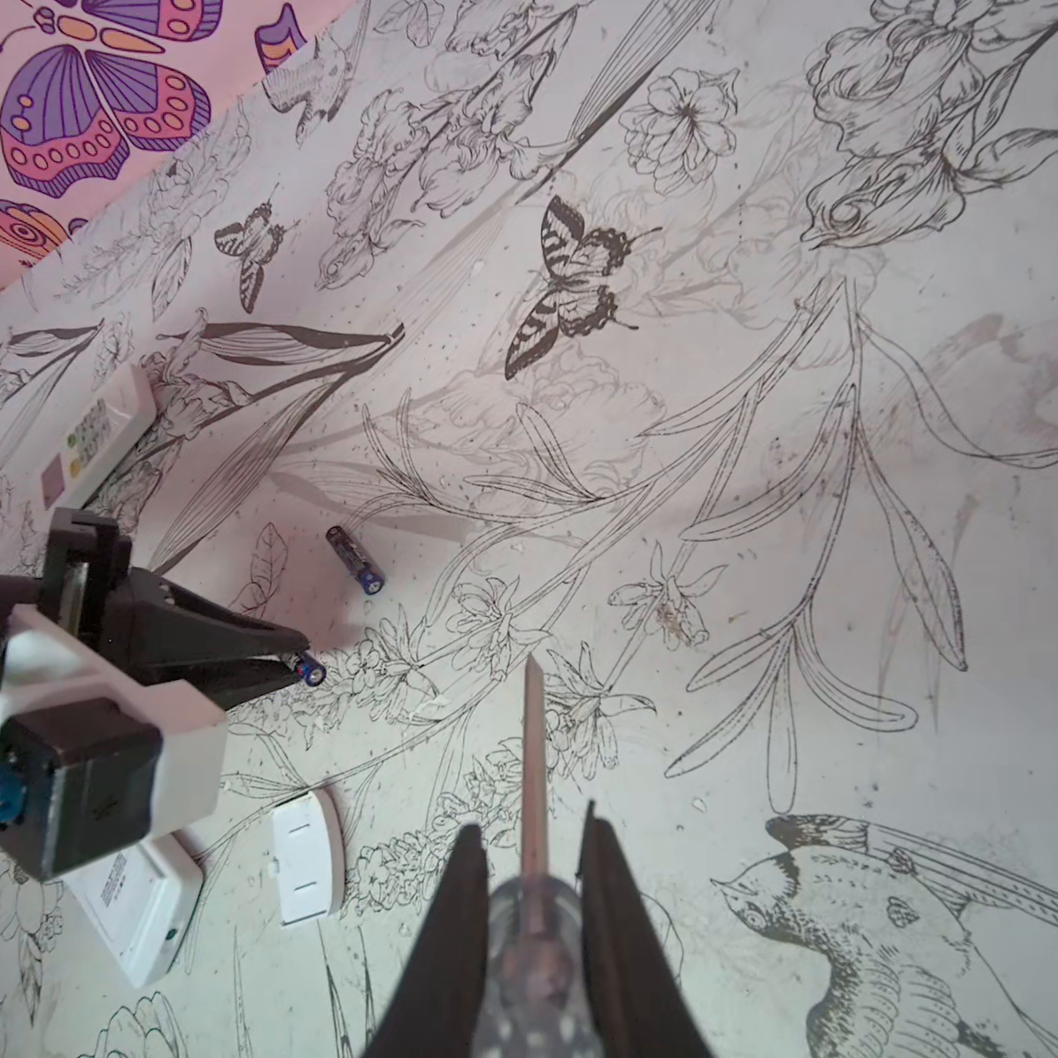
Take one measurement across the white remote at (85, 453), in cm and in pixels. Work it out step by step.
Physical size: about 12.2 cm
Opposite edges: (43, 504), (148, 380)
Size in pixels = sqrt((148 - 43)^2 + (504 - 380)^2) = 162 px
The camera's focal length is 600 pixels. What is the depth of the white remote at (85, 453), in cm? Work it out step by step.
Depth = focal length * physical size / size in pixels = 600 * 12.2 / 162 = 45.2 cm
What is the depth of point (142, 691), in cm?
17.0
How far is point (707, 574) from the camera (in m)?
0.224
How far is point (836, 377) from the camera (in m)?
0.219
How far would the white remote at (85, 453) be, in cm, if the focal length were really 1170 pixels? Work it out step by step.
Depth = focal length * physical size / size in pixels = 1170 * 12.2 / 162 = 88.1 cm
